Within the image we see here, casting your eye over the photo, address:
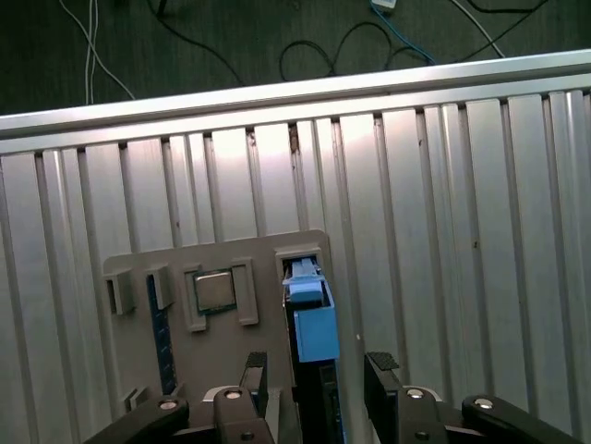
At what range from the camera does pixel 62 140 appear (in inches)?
13.37

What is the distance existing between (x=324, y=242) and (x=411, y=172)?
0.345 ft

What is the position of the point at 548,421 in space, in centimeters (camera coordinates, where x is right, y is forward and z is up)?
(24.5, 34.8, -18.7)

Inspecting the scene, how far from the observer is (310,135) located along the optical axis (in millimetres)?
342

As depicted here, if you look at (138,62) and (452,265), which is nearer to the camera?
(452,265)

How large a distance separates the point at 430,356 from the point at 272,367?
0.492 ft

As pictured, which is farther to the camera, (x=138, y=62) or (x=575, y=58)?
(x=138, y=62)

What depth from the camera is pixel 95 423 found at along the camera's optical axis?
345mm

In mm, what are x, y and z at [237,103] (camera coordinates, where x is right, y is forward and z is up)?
(-52, 340, 114)

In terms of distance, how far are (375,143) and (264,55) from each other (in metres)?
0.962

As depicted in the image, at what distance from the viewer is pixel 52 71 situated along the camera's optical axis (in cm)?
117.2

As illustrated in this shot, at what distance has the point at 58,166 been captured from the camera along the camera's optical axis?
342 millimetres

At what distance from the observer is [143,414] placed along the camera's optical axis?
10.0 centimetres

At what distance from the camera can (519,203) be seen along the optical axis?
0.344 meters

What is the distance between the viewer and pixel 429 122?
34.2 cm

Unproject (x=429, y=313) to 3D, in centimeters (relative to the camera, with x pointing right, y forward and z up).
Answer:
(12.9, 34.6, -8.2)

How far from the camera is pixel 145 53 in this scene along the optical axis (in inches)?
45.91

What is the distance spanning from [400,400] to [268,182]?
25.8 centimetres

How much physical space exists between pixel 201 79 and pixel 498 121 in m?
1.028

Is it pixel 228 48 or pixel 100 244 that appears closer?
pixel 100 244

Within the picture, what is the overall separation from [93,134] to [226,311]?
0.676ft
